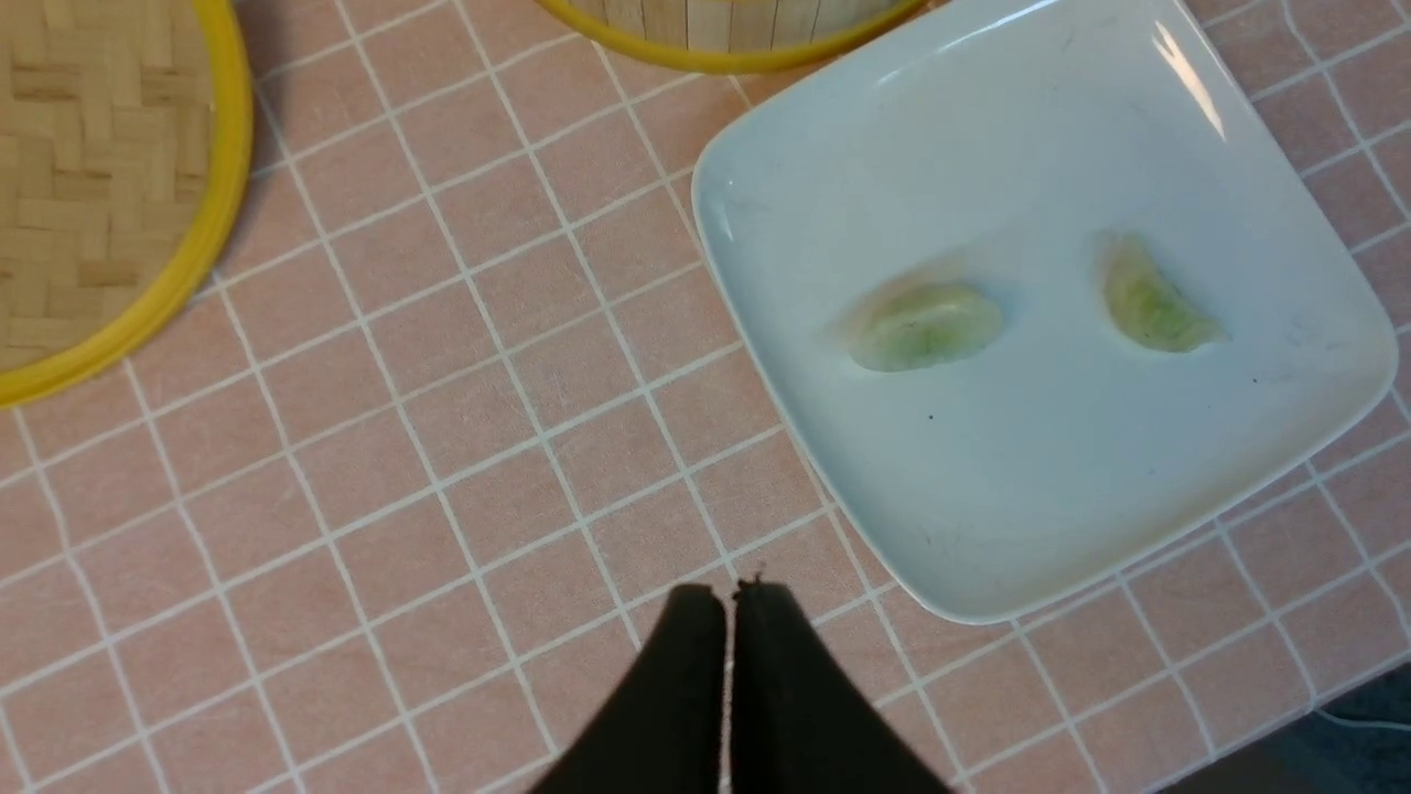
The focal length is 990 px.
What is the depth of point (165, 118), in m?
0.414
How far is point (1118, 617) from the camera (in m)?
0.412
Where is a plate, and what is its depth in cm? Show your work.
Pixel: (1026, 128)
Opposite edges: (794, 432), (1269, 135)
Span in the image = sqrt((1269 - 794)**2 + (432 - 135)**2) = 560 px
Physical span ~ 23.9 cm
Distance = focal length * physical span / span in the image = 990 * 23.9 / 560 = 42.3 cm
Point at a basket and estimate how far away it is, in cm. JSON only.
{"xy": [722, 36], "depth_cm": 40.9}
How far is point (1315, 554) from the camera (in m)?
0.418
